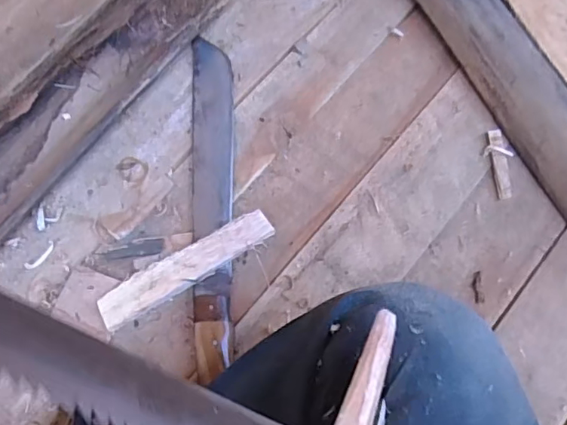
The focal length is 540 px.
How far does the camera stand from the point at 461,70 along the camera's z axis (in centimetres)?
61.0

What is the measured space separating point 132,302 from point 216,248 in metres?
0.091

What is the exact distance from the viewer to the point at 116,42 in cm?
58.8

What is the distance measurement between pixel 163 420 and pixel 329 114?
477 mm

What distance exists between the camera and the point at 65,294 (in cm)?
50.6

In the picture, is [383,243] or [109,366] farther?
[383,243]

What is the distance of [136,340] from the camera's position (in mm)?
509

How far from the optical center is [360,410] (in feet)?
0.767

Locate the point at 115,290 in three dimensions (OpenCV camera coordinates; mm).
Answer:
(-157, 73, 503)

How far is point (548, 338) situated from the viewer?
0.511 metres

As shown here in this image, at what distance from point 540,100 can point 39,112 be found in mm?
512

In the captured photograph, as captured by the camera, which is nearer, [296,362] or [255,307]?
[296,362]

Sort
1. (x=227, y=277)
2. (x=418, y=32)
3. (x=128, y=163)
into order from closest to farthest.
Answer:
(x=227, y=277), (x=128, y=163), (x=418, y=32)

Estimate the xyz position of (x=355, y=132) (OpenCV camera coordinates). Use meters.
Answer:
(0.077, -0.086, 0.589)

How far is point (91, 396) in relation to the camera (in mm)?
144

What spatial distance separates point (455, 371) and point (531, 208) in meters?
0.311

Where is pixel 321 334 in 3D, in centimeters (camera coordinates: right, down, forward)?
(2.4, 7.7, 34.4)

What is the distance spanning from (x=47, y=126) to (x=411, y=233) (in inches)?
15.37

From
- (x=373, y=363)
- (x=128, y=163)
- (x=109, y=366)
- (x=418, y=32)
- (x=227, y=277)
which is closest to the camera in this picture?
(x=109, y=366)

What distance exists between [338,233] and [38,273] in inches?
11.69

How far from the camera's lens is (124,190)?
0.555 metres

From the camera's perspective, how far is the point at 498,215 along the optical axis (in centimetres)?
55.5

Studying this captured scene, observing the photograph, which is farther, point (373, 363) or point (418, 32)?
point (418, 32)
